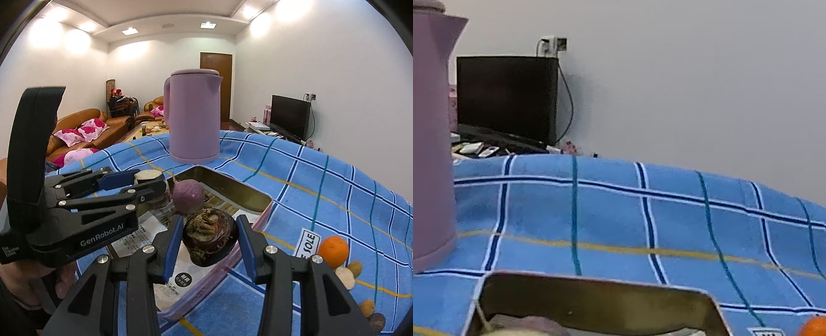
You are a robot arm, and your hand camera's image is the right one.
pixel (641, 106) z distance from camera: 171 cm
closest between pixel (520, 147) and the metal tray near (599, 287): The metal tray near (599, 287)
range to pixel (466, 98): 213 cm
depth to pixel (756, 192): 48 cm
